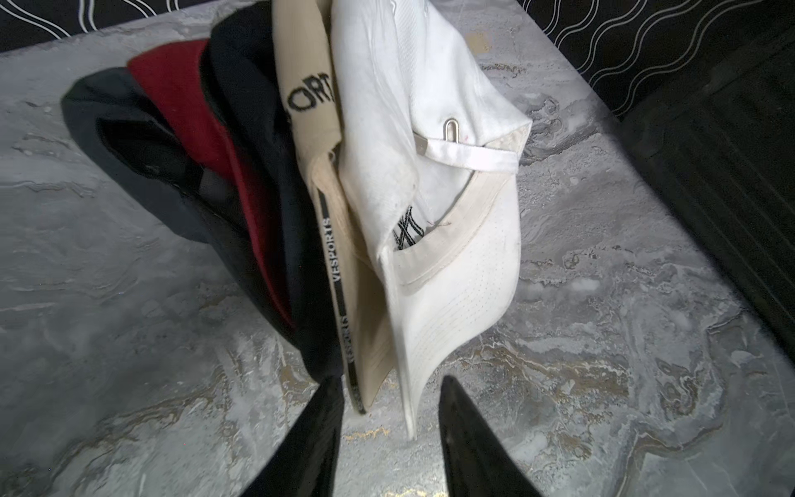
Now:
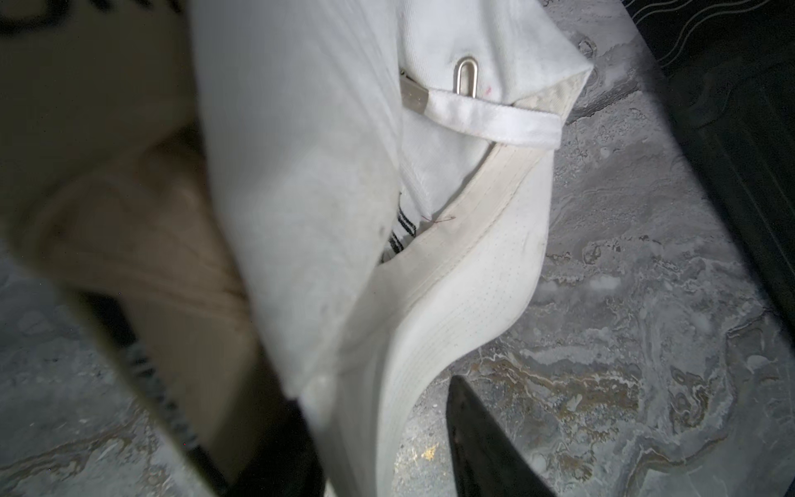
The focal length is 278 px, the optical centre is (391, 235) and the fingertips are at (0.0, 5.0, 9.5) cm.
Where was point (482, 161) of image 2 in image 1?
[467, 184]
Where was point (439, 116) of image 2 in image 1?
[435, 155]
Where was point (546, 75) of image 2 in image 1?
[502, 127]
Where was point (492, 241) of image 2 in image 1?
[480, 242]
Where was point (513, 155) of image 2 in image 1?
[487, 179]
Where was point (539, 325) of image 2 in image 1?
[530, 319]
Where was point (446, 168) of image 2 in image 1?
[442, 190]
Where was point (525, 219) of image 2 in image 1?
[502, 225]
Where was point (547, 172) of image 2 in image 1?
[513, 190]
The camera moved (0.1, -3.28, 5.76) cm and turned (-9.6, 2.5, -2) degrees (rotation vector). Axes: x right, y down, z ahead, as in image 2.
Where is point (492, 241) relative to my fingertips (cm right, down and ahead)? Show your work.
Match in image 1: (480, 242)
Lens distortion: small
Corrected for the turn = (480, 242) rotated by (9.6, -2.5, 2) degrees = (468, 198)
Disparity in y = 198 - 241 = -43 px
Pixels from centre = 198 - 235 = -37 px
Depth = (focal length * move down - pixels from centre * move ahead) / disparity = (278 * (-3.28) - (-37) * 5.76) / (-43) = (-911.84 - (-213.12)) / (-43) = -698.72 / (-43) = 16.2 cm
Right of the camera = (x - centre x) * depth / focal length = (492 - 391) * 16.2 / 278 = 5.9 cm
Down from the camera = (y - centre y) * depth / focal length = (241 - 235) * 16.2 / 278 = 0.3 cm
Offset = (right, down, depth) - fingertips = (5.9, 0.3, 16.2) - (0.0, 5.0, 9.5) = (5.9, -4.7, 6.7) cm
Would the fingertips close on that exact spot? no
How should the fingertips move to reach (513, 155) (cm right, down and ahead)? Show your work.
Match in image 1: (487, 179)
Lens distortion: small
Corrected for the turn = (487, 179) rotated by (9.6, -2.5, 2) degrees = (481, 133)
Disparity in x = 481 - 513 = -32 px
Pixels from centre = 481 - 391 = 90 px
Depth = (focal length * move right - pixels from centre * move ahead) / disparity = (278 * 0.1 - 90 * 5.76) / (-32) = (27.8 - 518.4) / (-32) = -490.6 / (-32) = 15.3 cm
Right of the camera: about 6.7 cm
Down from the camera: about -4.1 cm
Offset = (right, down, depth) - fingertips = (6.7, -4.1, 15.3) - (0.0, 5.0, 9.5) = (6.7, -9.1, 5.8) cm
Would the fingertips close on that exact spot? no
